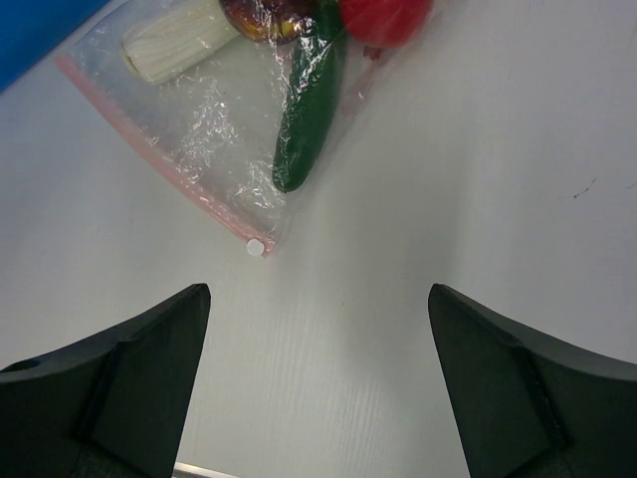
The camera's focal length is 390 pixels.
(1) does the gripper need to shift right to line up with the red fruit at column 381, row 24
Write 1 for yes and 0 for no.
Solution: 1
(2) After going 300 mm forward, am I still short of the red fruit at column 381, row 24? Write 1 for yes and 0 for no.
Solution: 0
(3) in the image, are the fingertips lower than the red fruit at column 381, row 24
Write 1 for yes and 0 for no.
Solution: 1
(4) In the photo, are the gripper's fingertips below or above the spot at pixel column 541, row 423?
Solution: above
